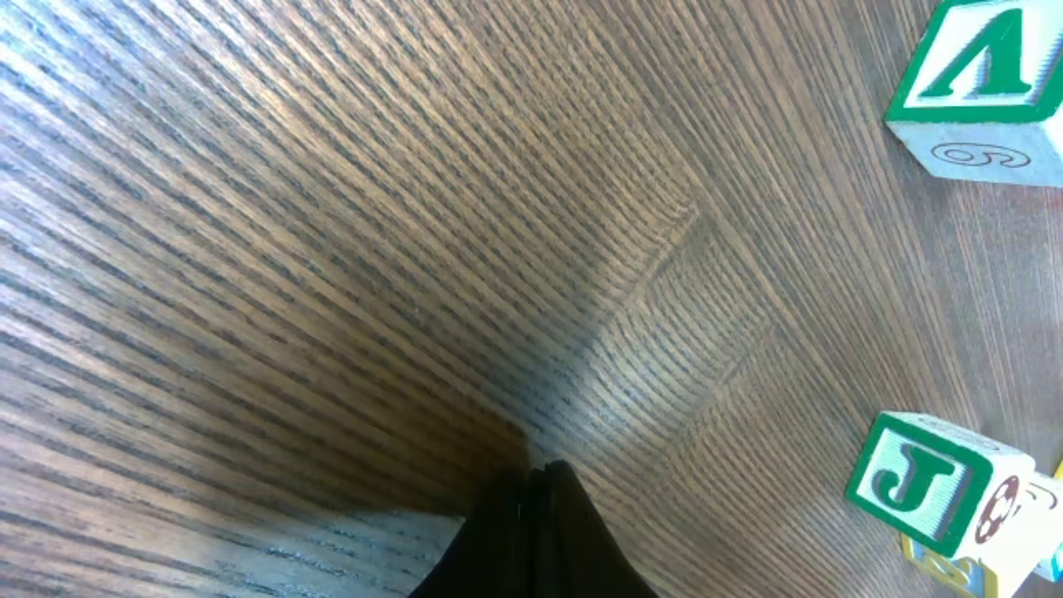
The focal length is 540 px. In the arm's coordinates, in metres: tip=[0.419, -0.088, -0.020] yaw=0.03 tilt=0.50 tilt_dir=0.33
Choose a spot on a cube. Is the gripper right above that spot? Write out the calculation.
Cube: at (939, 479)
Spot straight below the gripper: (521, 480)
Offset right in the picture ≈ 0.116 m
Offset up in the picture ≈ -0.027 m
Picture right, in the arm's axes = (cos(yaw), sin(yaw)) = (cos(0.03), sin(0.03)) = (1.000, 0.030)
Picture up, in the arm's axes = (-sin(yaw), cos(yaw)) = (-0.030, 1.000)
Move = offset right · picture right + offset up · picture up = 0.116 · (1.000, 0.030) + (-0.027) · (-0.030, 1.000) = (0.117, -0.024) m
New position = tip + move = (0.419, -0.088) + (0.117, -0.024) = (0.536, -0.112) m
Distance to move = √(0.117² + (-0.024)²) = 0.119 m
Lined up (within 0.02 m)? 0.119 ≥ 0.02, so no
